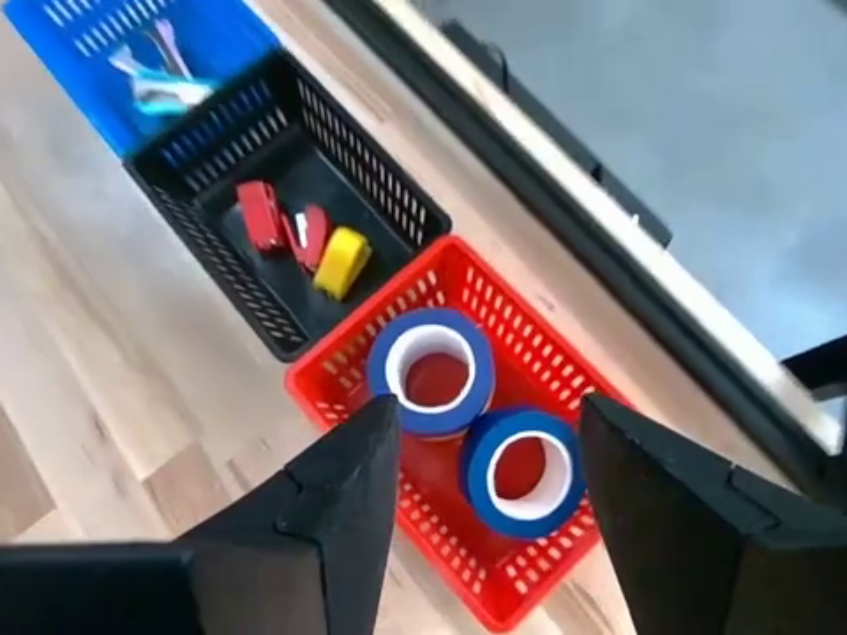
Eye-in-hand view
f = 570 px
Question: Tapping the blue basket at column 73, row 29 on its right edge sends it which way, toward the centre or away from the centre of the image?
Answer: Away from the centre

Question: Hooking the black basket at column 269, row 131 and towing it rightward across the picture would take it which way, toward the centre or away from the centre?
Answer: Toward the centre

